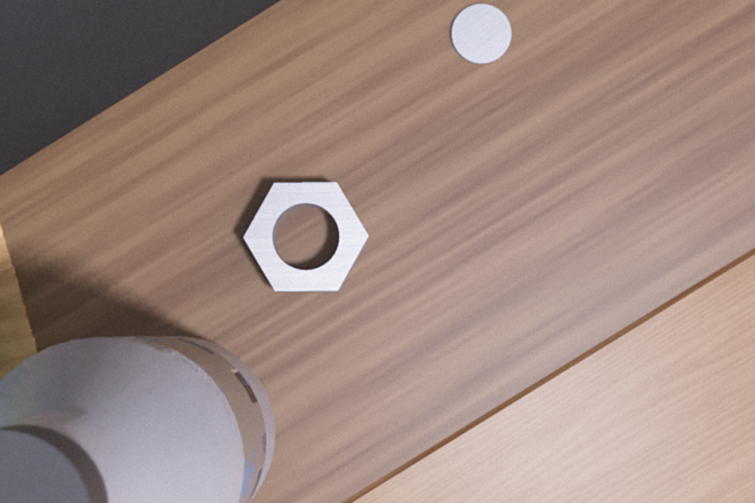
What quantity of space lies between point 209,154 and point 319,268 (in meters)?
0.053

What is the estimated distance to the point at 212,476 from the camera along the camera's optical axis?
0.346 metres

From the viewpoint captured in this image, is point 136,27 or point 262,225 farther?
point 262,225

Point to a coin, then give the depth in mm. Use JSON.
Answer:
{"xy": [481, 34], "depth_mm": 499}

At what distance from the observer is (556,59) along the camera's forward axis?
500 millimetres

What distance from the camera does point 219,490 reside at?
0.349 metres

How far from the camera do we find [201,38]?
1.598 ft

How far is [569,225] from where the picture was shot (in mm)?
498

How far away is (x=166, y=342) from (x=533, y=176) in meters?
0.148

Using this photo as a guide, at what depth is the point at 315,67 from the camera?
500 millimetres

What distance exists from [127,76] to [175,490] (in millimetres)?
180

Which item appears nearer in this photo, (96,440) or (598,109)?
(96,440)

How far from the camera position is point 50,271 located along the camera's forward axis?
1.631 feet

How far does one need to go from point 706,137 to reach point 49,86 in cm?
20.0

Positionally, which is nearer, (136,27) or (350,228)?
(136,27)

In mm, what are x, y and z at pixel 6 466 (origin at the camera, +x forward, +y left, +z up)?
(264, 61, -35)

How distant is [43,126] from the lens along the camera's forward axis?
18.59 inches

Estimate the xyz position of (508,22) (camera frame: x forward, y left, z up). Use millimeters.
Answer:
(499, -40, 71)
